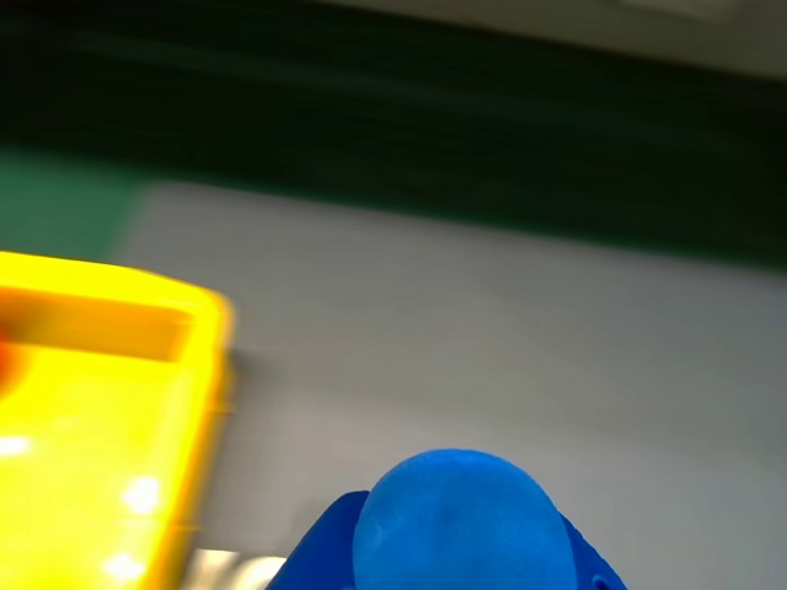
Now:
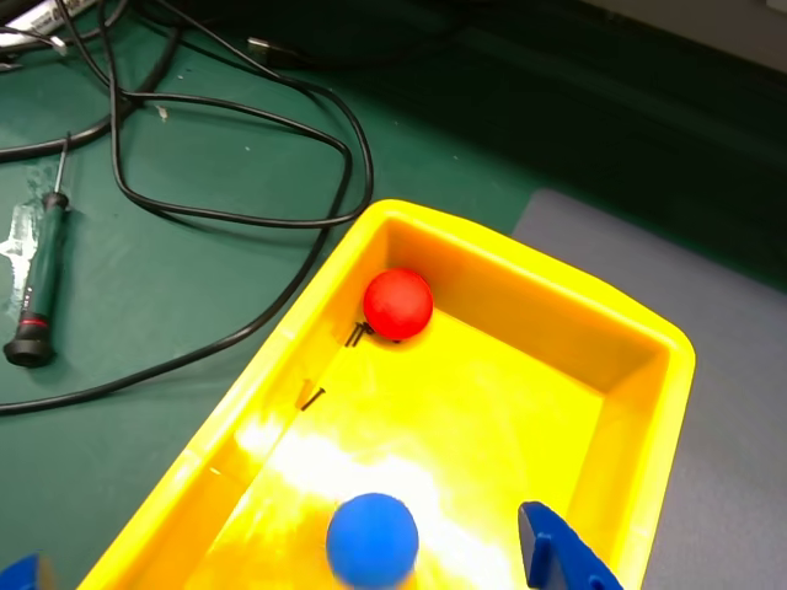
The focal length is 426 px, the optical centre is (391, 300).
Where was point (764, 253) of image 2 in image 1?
[390, 194]
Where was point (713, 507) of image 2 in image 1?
[349, 444]
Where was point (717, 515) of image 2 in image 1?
[353, 451]
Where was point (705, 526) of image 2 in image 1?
[342, 467]
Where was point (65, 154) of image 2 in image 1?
out of view
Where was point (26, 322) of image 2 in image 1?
out of view
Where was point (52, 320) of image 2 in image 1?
out of view
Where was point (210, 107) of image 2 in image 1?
out of view
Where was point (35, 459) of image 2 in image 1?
out of view
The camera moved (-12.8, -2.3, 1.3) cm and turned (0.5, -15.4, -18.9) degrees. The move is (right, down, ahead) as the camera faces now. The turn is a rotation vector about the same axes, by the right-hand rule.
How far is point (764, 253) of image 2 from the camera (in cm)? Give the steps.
Match in image 1: (390, 194)
Lens distortion: small
Corrected for the turn = (390, 194) rotated by (-0.5, 15.4, 18.9) degrees = (541, 218)
Parallax in x = 541 - 764 = -223 px
Pixels from centre = 541 - 391 = 150 px
Depth = (focal length * move right - pixels from centre * move ahead) / parallax = (426 * (-12.8) - 150 * 1.3) / (-223) = (-5452.8 - 195) / (-223) = -5647.8 / (-223) = 25.3 cm
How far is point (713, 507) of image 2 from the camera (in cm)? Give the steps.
Match in image 1: (349, 444)
Lens distortion: small
Corrected for the turn = (349, 444) rotated by (-0.5, 15.4, 18.9) degrees = (417, 445)
Parallax in x = 417 - 713 = -296 px
Pixels from centre = 417 - 391 = 26 px
Depth = (focal length * move right - pixels from centre * move ahead) / parallax = (426 * (-12.8) - 26 * 1.3) / (-296) = (-5452.8 - 33.8) / (-296) = -5486.6 / (-296) = 18.5 cm
